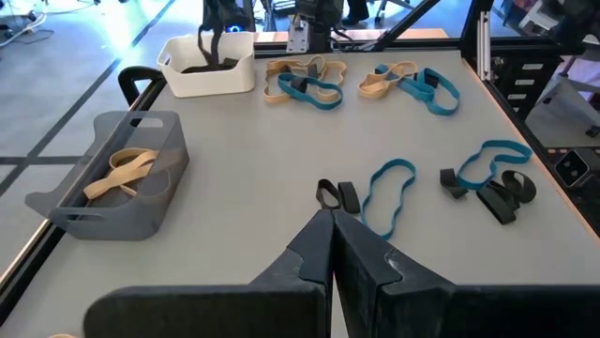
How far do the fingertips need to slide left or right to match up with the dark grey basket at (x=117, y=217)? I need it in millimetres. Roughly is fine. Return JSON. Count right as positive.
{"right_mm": -234}
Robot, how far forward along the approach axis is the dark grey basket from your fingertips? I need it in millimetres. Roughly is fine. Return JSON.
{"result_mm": 226}
